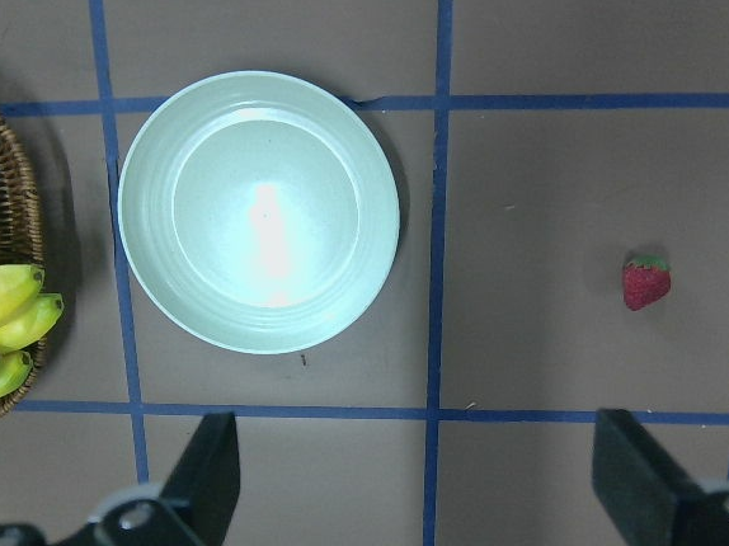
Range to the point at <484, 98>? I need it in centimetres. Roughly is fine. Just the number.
41
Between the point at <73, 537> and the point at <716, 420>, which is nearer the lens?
point at <73, 537>
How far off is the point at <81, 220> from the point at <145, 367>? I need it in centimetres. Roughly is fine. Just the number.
12
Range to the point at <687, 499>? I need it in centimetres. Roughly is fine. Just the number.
11
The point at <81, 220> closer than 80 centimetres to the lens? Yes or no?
yes
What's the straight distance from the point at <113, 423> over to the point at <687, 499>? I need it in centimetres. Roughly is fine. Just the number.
47
